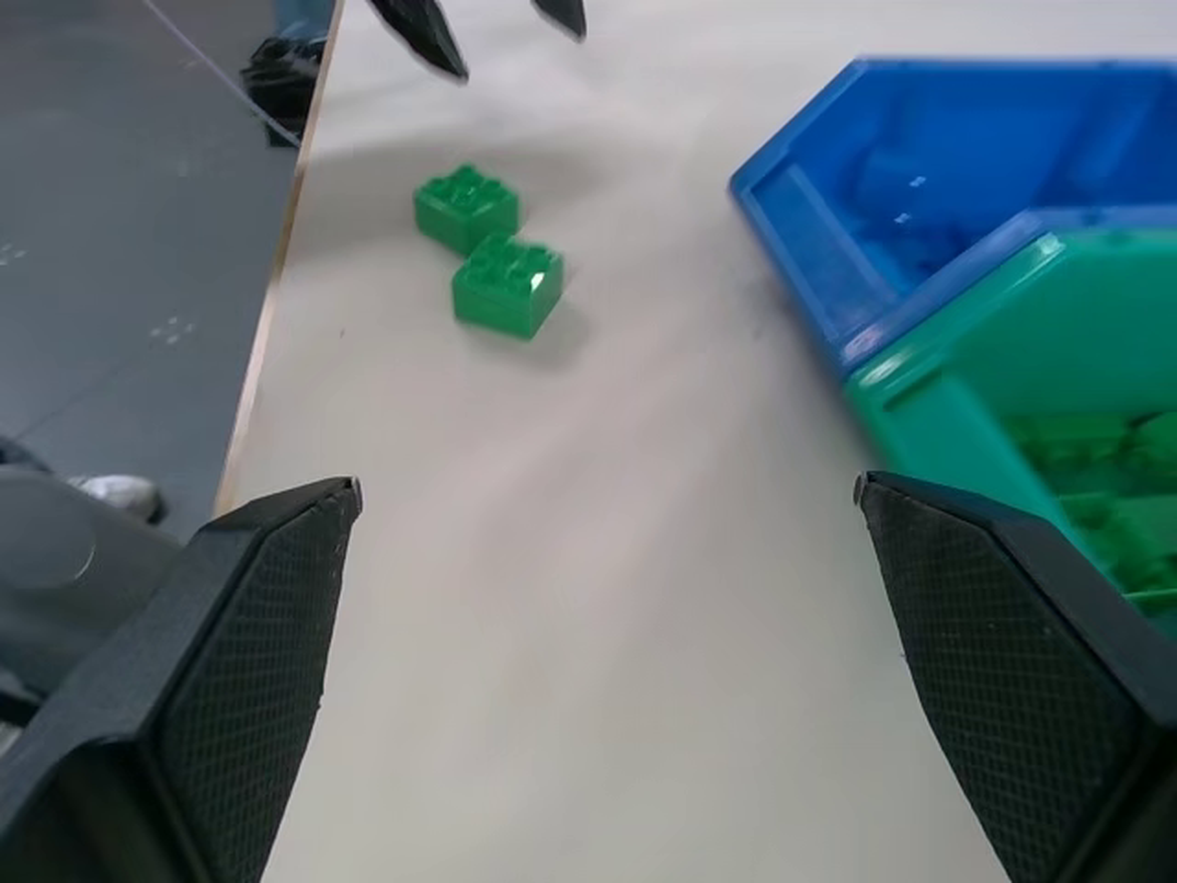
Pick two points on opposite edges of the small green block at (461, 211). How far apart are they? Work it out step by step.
Real size ≈ 4.0 cm
Edge pixels: (420, 231), (508, 189)
Size in the image = √((508 - 420)² + (231 - 189)²) = 98 px
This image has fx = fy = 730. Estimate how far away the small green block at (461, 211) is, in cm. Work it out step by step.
Depth = focal length × real size / size in the image = 730 × 4.0 / 98 = 29.8 cm
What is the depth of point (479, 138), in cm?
36.3
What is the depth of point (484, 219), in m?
0.291
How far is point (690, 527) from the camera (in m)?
0.212
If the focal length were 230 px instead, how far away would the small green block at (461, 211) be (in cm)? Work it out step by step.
Depth = focal length × real size / size in the image = 230 × 4.0 / 98 = 9.4 cm
